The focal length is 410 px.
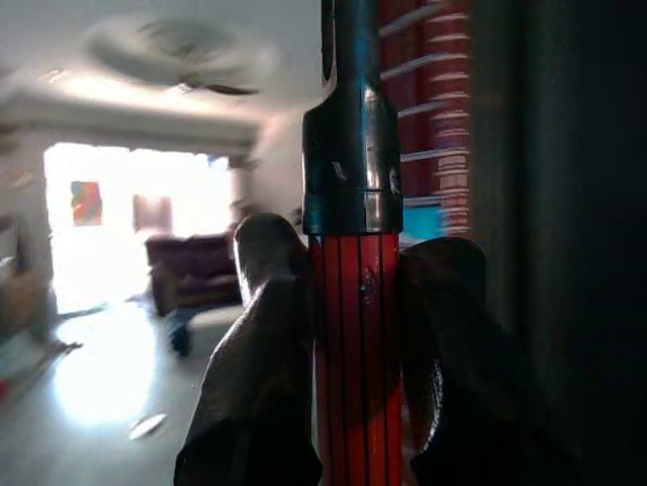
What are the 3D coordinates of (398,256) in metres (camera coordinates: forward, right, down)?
(0.086, 0.016, 0.003)

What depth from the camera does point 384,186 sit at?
87mm

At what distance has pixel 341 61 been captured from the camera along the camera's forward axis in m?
0.09

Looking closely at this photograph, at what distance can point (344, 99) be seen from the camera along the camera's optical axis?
8.4 cm

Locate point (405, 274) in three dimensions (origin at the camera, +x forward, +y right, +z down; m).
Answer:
(0.085, 0.017, 0.007)

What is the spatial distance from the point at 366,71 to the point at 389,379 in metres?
0.07

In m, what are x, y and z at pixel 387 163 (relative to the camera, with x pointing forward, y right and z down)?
(0.088, 0.014, -0.017)

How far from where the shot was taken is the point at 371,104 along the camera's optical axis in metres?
0.09

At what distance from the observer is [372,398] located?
90 mm

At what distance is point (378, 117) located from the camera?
0.284 feet

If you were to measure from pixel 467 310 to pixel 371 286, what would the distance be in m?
0.02

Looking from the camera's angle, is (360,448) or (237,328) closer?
(237,328)

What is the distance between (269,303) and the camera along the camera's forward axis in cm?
7.4

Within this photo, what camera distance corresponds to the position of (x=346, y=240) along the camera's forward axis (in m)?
0.09

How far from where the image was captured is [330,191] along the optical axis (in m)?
0.09

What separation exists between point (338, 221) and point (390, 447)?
0.170 feet

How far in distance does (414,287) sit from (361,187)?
0.90 inches

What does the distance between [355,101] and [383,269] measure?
1.40 inches

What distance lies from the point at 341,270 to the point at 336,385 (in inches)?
1.02
